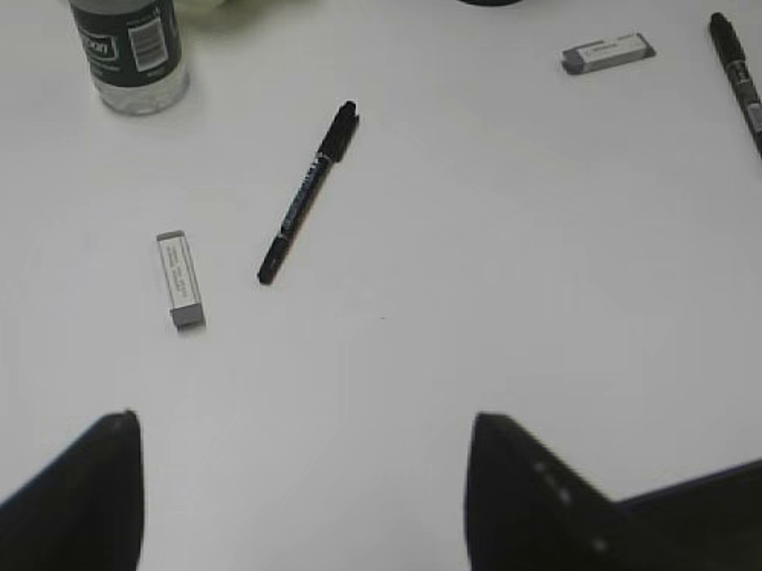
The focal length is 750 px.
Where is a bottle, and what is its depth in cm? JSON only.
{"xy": [121, 26], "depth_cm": 40.9}
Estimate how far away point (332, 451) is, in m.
0.34
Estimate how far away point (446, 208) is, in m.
0.41
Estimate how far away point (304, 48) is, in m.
0.49
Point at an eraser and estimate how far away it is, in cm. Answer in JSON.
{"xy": [180, 278], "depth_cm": 38.0}
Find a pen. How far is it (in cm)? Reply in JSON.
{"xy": [309, 191], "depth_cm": 41.5}
